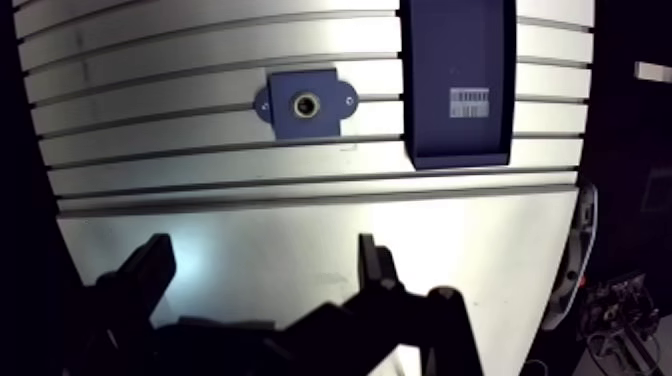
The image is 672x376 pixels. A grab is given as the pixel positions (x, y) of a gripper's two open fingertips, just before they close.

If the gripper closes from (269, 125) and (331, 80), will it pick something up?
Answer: No

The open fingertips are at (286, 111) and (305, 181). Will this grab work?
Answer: No

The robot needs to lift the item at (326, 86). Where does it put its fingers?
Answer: [[295, 64], [299, 140]]

